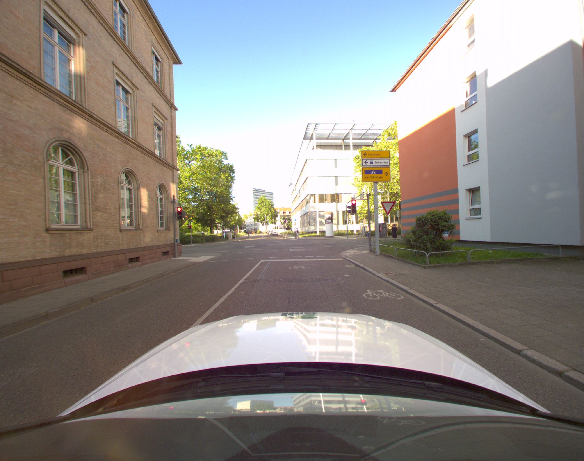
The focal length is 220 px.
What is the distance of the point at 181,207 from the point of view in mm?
14019

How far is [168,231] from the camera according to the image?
1371cm

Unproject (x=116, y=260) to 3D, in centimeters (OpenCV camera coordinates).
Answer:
(-737, 125, 894)

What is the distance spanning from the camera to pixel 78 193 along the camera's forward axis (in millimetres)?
7684

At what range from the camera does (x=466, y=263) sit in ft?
24.7

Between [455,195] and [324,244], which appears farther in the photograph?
[324,244]

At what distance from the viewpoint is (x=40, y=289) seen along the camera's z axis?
19.5 ft

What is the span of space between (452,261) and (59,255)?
41.9 feet

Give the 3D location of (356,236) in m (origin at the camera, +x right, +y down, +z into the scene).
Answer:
(10.16, 1.14, 37.05)

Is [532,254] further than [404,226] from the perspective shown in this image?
No

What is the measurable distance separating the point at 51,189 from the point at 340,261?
1065 centimetres

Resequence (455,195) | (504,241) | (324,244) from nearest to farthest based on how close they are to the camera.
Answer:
(504,241)
(455,195)
(324,244)

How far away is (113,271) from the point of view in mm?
8699

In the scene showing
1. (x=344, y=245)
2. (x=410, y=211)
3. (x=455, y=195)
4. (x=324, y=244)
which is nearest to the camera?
(x=455, y=195)

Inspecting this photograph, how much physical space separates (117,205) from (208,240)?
89.0 feet

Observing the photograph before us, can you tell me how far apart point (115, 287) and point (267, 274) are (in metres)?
4.59

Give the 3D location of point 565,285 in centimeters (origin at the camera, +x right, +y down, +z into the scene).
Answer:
(578, 120, 468)

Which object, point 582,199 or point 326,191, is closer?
point 582,199

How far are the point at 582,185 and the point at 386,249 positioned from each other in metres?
6.89

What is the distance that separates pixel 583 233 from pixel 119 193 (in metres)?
17.3

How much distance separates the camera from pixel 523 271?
615 centimetres

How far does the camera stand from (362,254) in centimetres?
1224

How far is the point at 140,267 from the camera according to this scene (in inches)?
400
